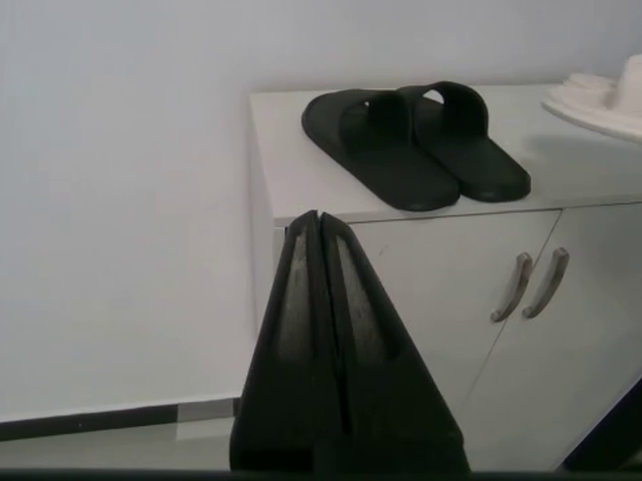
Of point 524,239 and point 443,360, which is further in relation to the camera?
point 443,360

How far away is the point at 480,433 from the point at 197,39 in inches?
29.15

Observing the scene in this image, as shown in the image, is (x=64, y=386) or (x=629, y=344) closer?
(x=629, y=344)

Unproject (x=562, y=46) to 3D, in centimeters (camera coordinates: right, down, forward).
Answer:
(36.2, -29.4, 68.9)

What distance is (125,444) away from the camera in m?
0.971

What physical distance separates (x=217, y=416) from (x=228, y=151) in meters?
0.696

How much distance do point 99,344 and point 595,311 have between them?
2.727 feet

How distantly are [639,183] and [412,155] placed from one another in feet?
0.776

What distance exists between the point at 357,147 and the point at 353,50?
0.826 feet

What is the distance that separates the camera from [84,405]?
0.932 meters

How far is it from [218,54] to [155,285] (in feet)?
1.377

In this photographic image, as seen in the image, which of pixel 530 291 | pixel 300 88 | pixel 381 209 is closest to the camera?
pixel 381 209

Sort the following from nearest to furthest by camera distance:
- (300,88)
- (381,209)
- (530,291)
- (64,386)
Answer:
(381,209) → (530,291) → (300,88) → (64,386)

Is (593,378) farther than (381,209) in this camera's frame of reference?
Yes

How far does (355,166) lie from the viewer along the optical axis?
41.1cm

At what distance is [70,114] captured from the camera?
566 mm

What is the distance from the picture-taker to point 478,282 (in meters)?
0.473

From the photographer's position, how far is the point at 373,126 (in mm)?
469

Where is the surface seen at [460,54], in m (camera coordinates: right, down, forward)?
(0.201, -0.272, 0.655)

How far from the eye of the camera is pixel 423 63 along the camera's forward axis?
0.649 metres

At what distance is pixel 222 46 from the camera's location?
56.7 centimetres

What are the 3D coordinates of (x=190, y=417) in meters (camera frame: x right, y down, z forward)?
(-0.318, 0.430, 1.022)

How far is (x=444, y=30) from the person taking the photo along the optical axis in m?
0.629
